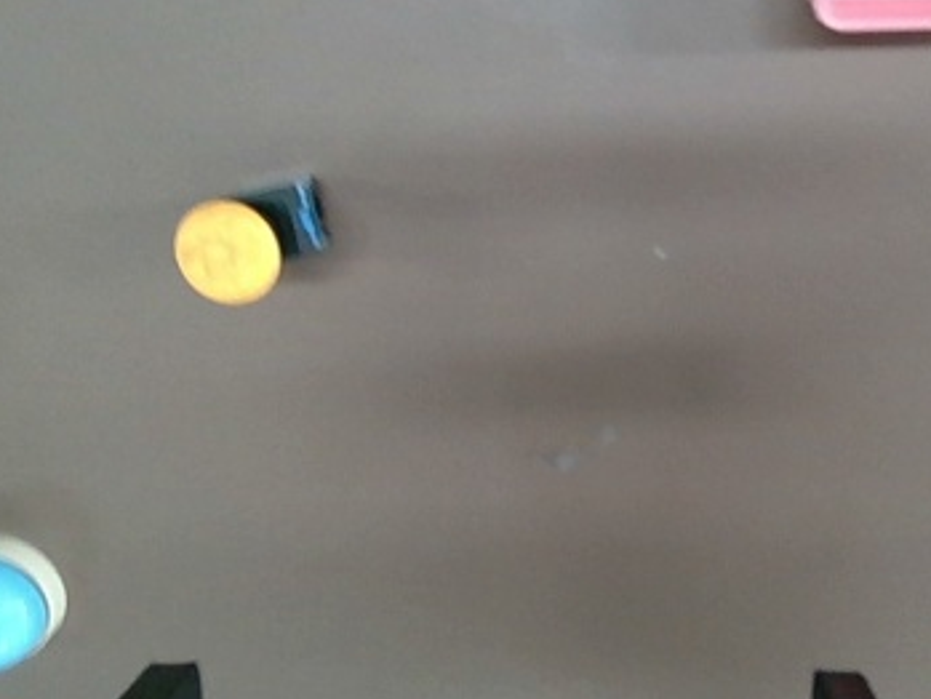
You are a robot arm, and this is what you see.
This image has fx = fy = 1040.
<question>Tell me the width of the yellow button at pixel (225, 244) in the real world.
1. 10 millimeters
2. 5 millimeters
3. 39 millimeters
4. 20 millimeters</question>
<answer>3</answer>
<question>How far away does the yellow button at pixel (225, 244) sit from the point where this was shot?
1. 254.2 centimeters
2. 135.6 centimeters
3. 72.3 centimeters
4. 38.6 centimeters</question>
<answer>4</answer>
